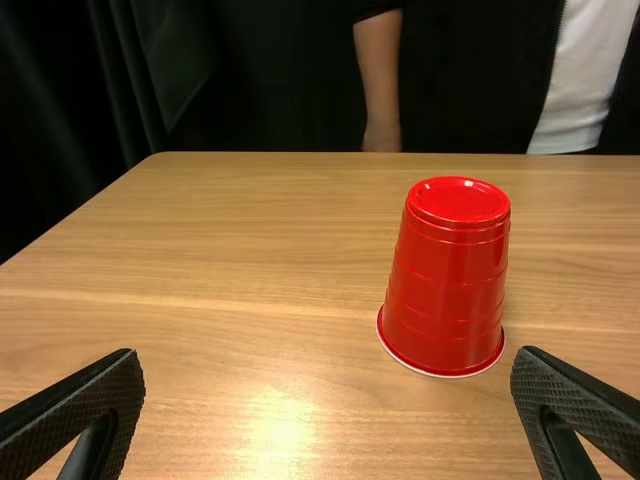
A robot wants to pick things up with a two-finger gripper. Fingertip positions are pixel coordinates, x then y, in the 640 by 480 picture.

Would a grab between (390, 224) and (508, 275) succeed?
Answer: Yes

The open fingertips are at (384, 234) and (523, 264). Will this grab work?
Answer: Yes

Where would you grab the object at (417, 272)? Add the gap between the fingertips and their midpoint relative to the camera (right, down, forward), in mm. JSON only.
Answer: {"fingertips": [[383, 235], [526, 257]], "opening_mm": 88, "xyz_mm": [81, 5, 249]}

